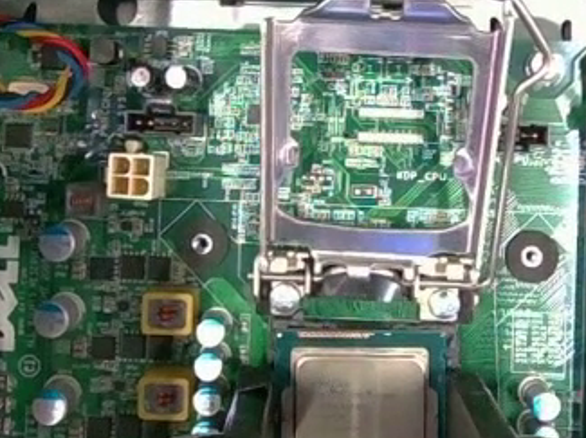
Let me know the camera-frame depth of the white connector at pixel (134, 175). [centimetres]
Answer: 15.3 centimetres.
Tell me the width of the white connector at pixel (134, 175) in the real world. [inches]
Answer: 0.5 inches.
